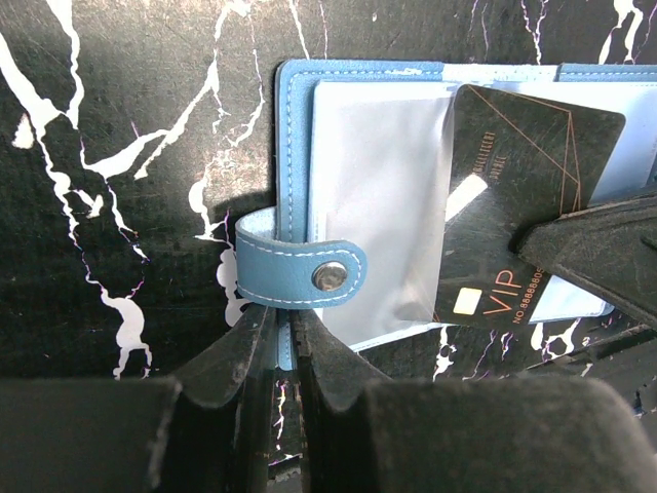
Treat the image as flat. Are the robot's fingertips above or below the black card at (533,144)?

below

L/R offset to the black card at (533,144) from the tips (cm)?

8.2 to the right

